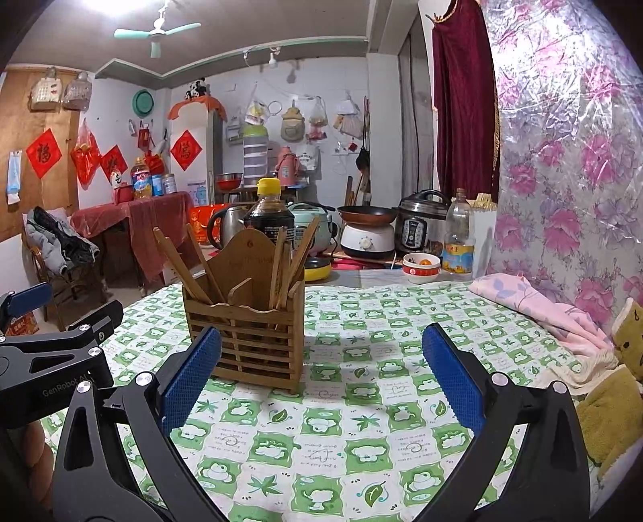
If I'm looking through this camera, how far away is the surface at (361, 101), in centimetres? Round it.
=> 213 cm
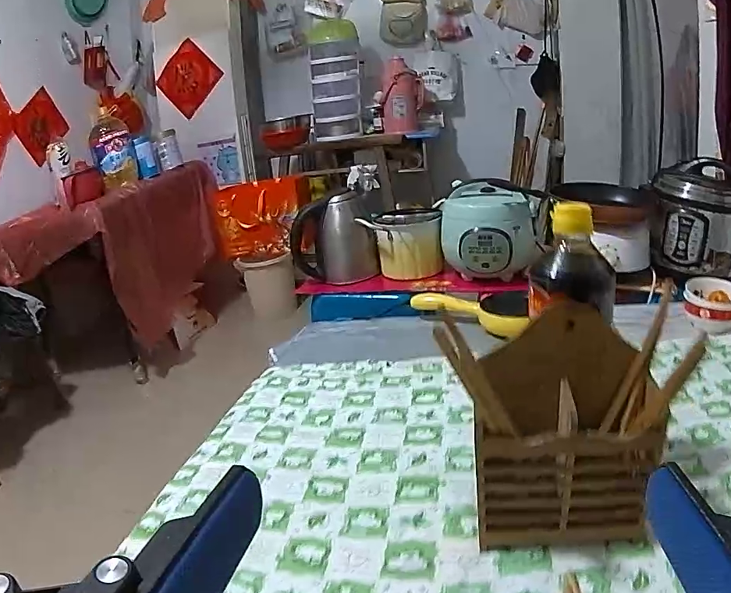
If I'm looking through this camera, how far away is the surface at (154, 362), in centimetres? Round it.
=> 198 cm
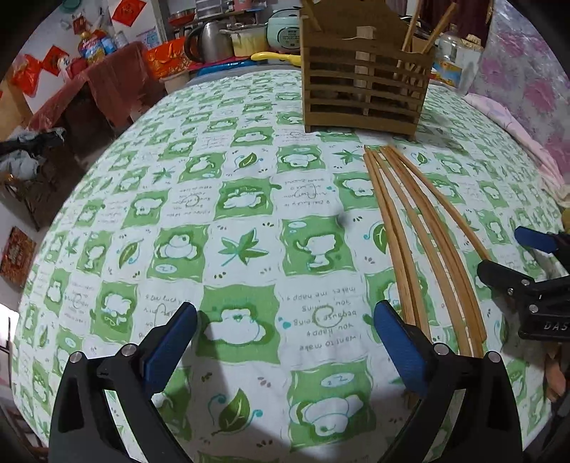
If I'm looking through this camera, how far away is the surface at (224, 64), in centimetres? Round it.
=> 66 cm
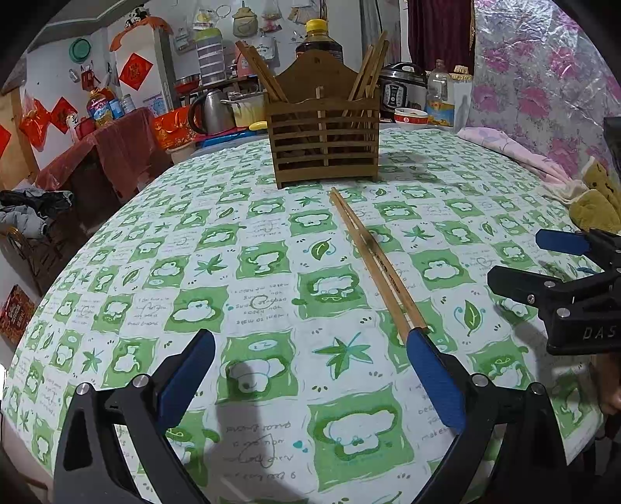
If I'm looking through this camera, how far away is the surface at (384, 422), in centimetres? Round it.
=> 9 cm
